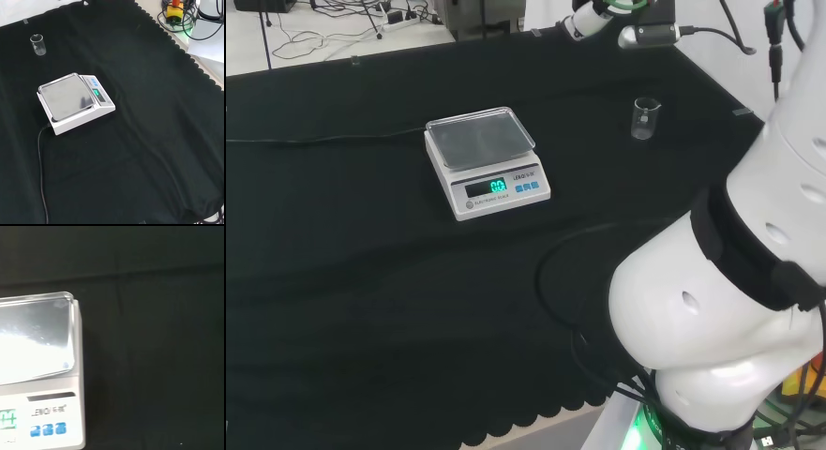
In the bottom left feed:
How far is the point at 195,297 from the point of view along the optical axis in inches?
21.95

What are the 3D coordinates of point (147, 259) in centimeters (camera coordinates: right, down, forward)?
(7.9, -17.5, 64.1)

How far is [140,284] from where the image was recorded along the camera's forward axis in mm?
587

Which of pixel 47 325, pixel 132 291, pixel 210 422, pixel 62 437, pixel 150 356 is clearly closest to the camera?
pixel 62 437

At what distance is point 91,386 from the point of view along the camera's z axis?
43.8cm

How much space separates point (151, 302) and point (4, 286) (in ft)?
1.004

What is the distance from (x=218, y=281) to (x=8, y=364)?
435 mm

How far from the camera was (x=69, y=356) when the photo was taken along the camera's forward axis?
391 millimetres

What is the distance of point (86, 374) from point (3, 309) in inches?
6.56

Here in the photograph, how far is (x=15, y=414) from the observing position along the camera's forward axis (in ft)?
1.206

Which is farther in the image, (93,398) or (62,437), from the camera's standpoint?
(93,398)

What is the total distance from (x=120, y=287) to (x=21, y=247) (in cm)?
28.1

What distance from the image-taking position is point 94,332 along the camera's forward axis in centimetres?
50.7

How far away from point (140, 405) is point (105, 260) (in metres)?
0.360

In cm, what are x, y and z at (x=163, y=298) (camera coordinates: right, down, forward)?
(10.0, -7.7, 55.9)

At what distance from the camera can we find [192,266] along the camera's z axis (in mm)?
620

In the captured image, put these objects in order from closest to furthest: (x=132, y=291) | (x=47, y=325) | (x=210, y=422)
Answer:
1. (x=210, y=422)
2. (x=47, y=325)
3. (x=132, y=291)

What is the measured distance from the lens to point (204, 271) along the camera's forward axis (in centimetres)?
60.8

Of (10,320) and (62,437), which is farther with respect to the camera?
(10,320)

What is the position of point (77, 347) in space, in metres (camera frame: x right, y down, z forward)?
(-0.049, 0.014, 0.405)

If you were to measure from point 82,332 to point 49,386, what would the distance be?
131 mm

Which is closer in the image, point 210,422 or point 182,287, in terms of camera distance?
point 210,422

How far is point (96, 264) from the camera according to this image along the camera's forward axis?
637 millimetres
